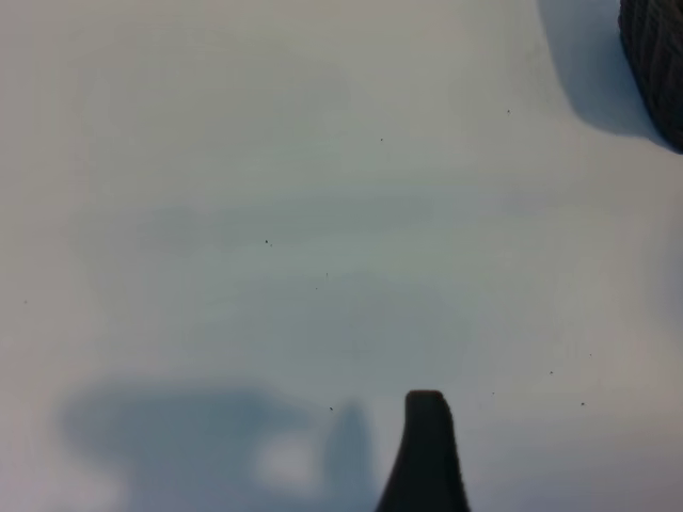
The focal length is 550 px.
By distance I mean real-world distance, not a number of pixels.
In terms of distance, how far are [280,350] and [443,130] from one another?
171 mm

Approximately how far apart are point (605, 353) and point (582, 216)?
0.081m

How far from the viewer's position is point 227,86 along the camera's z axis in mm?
369

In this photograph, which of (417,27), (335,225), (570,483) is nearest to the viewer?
(570,483)

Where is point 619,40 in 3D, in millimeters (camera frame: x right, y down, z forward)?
(186, -139, 382)

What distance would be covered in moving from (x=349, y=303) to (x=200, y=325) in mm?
79

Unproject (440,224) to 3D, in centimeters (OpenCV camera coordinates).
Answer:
(5.3, -1.0, 31.7)

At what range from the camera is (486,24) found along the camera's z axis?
394 millimetres

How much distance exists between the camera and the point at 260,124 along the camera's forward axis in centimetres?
35.3

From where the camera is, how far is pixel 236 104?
1.186 ft

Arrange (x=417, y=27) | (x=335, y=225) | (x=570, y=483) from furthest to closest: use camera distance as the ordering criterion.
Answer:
(x=417, y=27), (x=335, y=225), (x=570, y=483)

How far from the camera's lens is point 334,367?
27.7 cm

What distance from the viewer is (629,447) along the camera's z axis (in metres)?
0.259

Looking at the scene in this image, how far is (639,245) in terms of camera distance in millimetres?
309

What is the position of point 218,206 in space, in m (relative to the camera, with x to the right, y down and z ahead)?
(-0.076, -0.021, 0.324)

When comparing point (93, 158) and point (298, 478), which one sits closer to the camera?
point (298, 478)

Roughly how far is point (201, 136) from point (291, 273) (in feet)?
0.375

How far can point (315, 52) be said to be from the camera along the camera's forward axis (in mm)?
383

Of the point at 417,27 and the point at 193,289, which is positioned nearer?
the point at 193,289

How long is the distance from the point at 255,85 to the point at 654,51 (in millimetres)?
243

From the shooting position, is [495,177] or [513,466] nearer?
[513,466]

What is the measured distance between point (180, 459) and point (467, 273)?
0.563ft

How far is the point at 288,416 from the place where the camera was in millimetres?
266
